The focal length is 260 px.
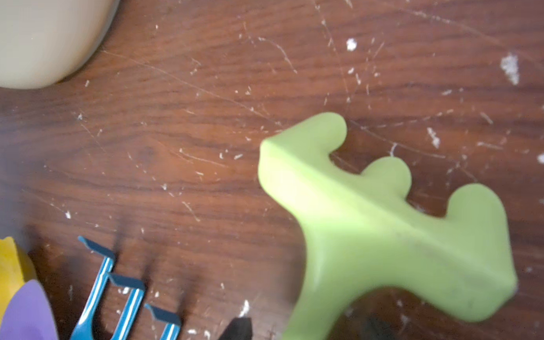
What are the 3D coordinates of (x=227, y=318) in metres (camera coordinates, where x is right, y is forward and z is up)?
(-0.020, 0.125, -0.066)

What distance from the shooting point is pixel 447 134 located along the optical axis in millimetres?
93

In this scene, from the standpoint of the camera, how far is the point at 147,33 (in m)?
0.188

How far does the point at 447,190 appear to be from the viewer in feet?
0.294

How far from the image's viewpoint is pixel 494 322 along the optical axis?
3.03 inches

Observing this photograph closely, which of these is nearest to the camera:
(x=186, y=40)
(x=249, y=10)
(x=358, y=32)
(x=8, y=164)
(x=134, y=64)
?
(x=358, y=32)

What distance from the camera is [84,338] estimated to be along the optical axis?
0.166 m

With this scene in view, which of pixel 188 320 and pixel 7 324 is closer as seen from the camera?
pixel 188 320

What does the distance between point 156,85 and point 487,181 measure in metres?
0.181

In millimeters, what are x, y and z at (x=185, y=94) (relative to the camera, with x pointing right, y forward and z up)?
(-50, 162, 41)

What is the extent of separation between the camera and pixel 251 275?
4.80 inches

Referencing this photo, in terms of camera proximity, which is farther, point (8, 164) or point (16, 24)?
point (8, 164)

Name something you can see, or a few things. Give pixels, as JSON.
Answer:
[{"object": "lime-green hoe", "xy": [386, 238]}]

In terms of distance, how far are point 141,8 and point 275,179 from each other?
0.598 ft

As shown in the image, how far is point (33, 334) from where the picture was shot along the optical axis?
7.10 inches

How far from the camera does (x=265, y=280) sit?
0.118 meters

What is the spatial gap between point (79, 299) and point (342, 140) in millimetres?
194

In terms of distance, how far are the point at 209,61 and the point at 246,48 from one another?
0.081 ft
